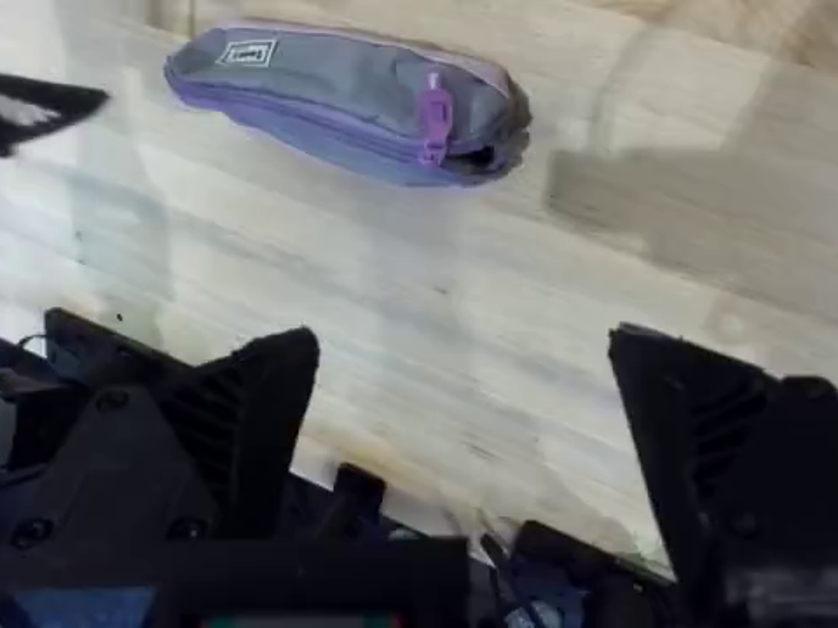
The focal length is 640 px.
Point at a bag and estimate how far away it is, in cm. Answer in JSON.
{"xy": [346, 96], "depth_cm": 35.6}
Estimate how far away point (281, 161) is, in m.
0.484
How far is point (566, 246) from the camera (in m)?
0.434
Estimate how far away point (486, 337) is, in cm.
48.0
